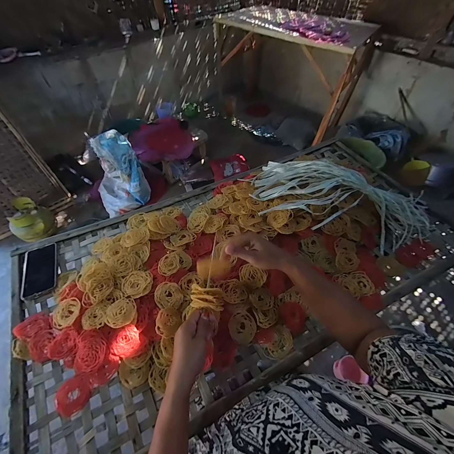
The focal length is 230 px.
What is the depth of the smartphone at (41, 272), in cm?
58.9
